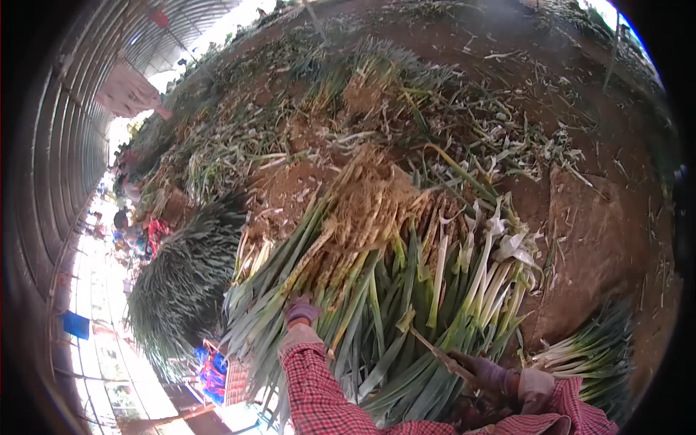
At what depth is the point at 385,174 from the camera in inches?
30.22

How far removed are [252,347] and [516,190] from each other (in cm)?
176.9

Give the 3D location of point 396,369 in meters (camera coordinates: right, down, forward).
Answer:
(0.141, 0.448, 0.567)

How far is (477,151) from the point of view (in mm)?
1346

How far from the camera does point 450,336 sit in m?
0.545

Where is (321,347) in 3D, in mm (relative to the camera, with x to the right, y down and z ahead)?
(-62, 263, 418)

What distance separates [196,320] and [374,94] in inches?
101.56

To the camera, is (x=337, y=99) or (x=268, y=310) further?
(x=337, y=99)

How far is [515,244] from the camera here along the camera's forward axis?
0.679 m

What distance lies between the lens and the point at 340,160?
1.783m

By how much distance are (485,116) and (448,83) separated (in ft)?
1.720

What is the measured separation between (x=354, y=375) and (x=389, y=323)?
0.717 feet

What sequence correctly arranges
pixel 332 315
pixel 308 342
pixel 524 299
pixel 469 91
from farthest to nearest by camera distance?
pixel 469 91, pixel 524 299, pixel 332 315, pixel 308 342

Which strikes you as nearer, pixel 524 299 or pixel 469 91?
pixel 524 299

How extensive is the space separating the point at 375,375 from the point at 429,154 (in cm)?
142.4

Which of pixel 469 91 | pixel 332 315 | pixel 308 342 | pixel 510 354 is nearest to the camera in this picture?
pixel 308 342

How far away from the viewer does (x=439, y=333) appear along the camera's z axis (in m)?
0.597

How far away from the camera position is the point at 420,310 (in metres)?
0.651

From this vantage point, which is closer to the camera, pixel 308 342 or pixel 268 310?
pixel 308 342

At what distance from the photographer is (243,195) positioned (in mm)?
2121

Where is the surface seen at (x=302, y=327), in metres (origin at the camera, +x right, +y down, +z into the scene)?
(-0.105, 0.226, 0.440)

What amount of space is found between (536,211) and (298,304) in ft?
5.136

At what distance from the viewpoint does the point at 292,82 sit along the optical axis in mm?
2624
